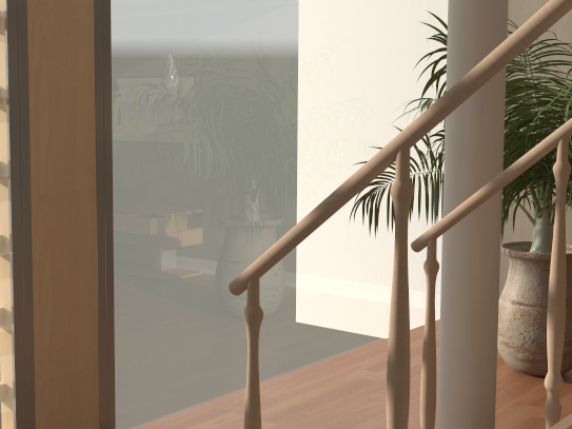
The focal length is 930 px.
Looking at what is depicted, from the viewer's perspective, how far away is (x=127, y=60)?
4236 millimetres

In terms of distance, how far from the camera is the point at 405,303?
208 cm

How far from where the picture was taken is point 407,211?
2065 mm

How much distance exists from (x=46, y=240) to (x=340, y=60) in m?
2.39

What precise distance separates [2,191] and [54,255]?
1.28 feet

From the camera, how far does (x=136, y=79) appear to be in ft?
14.1

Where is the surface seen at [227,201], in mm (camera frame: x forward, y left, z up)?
(4873, 309, 66)

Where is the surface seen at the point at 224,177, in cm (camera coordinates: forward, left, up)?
(484, 32, 19)

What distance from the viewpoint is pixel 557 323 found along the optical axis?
2.84 meters

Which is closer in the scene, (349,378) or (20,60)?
(20,60)

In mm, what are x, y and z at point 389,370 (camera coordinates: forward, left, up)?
(2107, -229, -348)

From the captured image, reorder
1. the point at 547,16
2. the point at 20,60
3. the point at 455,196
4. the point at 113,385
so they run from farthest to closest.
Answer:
the point at 113,385 → the point at 20,60 → the point at 455,196 → the point at 547,16

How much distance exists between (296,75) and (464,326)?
2354mm

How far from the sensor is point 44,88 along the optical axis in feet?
12.6

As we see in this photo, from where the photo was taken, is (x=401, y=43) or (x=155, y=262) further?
(x=401, y=43)

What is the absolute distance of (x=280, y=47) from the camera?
5138 millimetres

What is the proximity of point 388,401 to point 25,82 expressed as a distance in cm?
231

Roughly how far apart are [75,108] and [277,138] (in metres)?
1.47

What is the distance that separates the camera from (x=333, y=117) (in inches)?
220

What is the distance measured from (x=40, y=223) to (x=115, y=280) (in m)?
0.53

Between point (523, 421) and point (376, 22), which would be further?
point (376, 22)

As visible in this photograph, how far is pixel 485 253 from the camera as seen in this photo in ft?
10.8

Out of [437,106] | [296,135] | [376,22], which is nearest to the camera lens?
[437,106]
